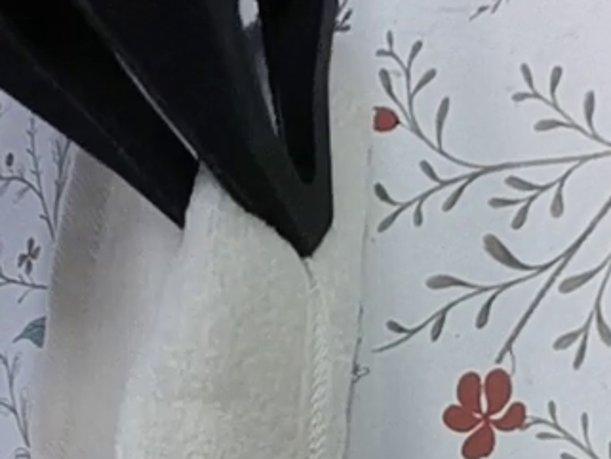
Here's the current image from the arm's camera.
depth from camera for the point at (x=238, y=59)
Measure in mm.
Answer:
104 millimeters
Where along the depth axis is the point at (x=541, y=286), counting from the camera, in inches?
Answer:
5.4 inches
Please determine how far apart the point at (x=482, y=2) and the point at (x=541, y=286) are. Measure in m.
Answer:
0.082 meters
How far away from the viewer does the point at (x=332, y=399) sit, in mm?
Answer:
132 millimeters
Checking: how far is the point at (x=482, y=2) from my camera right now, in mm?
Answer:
169 millimeters
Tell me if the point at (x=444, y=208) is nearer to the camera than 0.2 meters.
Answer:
yes
